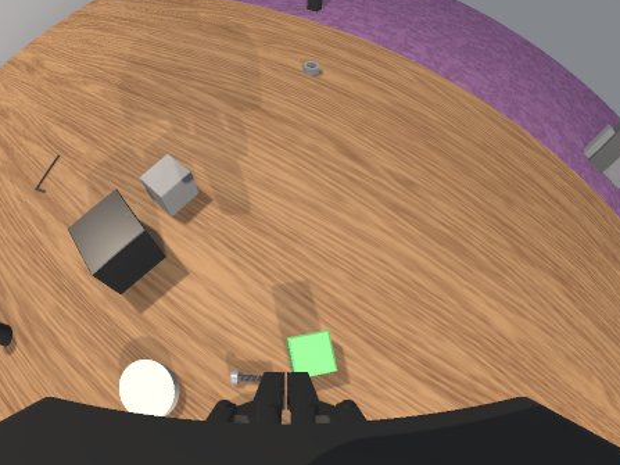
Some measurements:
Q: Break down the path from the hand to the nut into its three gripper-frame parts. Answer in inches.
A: Right by 1.2 inches; up by 11.9 inches; forward by 7.7 inches
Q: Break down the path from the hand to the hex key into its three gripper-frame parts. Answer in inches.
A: Left by 11.1 inches; up by 6.4 inches; forward by 5.5 inches
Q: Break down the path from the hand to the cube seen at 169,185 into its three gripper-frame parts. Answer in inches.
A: Left by 3.8 inches; up by 4.9 inches; forward by 3.9 inches
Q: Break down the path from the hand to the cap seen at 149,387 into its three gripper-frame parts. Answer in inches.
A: Left by 4.0 inches; down by 1.3 inches; forward by 2.4 inches
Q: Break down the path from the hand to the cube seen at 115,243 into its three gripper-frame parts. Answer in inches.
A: Left by 4.8 inches; up by 2.9 inches; forward by 2.3 inches
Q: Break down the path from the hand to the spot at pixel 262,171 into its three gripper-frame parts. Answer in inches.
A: Left by 0.9 inches; up by 5.8 inches; forward by 5.8 inches
